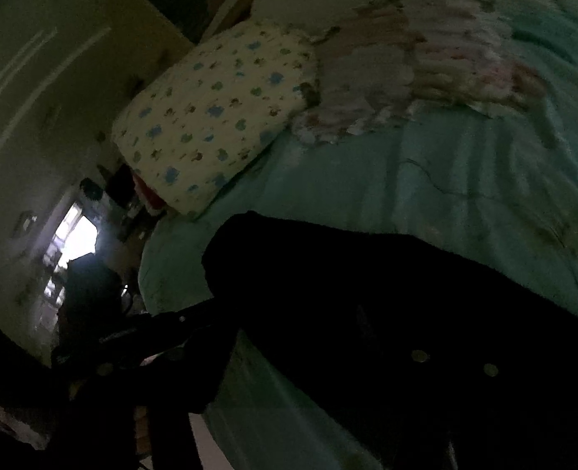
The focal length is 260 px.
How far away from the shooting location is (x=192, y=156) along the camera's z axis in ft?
1.613

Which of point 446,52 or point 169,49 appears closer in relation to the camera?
point 446,52

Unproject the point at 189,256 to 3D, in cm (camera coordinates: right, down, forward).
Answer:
(-19.7, 4.1, 48.0)

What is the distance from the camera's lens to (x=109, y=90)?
1.664m

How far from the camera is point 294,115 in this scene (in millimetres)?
529

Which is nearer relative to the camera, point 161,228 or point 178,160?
point 178,160

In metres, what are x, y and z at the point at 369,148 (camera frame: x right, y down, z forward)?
(0.121, -0.133, 0.363)

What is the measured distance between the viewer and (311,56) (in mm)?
493

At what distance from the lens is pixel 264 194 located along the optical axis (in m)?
0.478

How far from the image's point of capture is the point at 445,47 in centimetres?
24.6

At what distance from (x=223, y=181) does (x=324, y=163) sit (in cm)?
23.5

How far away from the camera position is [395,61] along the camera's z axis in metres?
0.311

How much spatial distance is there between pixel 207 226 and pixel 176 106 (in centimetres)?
28.7

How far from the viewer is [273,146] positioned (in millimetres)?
561

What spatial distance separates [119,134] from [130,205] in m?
2.389

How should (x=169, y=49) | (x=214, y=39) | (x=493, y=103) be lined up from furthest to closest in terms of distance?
(x=169, y=49)
(x=214, y=39)
(x=493, y=103)

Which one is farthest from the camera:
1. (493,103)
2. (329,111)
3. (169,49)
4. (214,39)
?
(169,49)

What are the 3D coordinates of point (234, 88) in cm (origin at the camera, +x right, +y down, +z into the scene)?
(-12.3, -32.6, 49.8)

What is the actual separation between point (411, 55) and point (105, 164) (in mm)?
2935

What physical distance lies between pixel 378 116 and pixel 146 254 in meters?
0.569

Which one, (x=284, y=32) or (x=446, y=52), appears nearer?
(x=446, y=52)

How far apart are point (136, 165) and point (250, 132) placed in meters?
0.260

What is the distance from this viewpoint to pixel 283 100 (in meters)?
0.508
